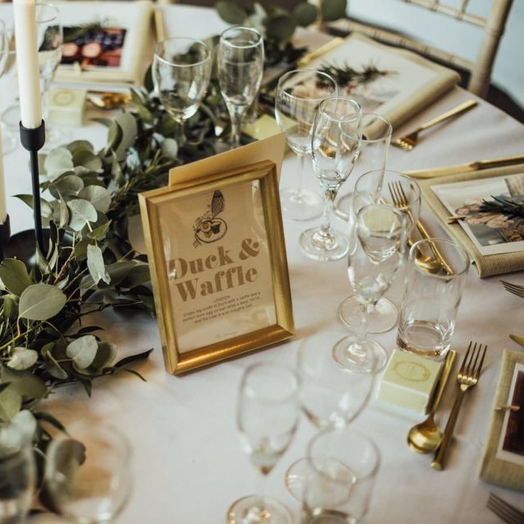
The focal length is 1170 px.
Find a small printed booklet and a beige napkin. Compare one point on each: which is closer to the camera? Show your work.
Small printed booklet: at (387, 76), depth ≈ 170.0 cm
Beige napkin: at (492, 442), depth ≈ 114.5 cm
Compare the depths: 114.5 < 170.0
Closer to the camera: beige napkin
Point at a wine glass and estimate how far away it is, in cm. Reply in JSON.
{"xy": [326, 395], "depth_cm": 109.9}
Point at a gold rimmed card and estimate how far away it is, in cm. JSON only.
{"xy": [218, 266], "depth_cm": 123.9}
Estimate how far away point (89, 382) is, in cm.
118.3
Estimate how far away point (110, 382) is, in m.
1.216
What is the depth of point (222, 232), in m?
1.236
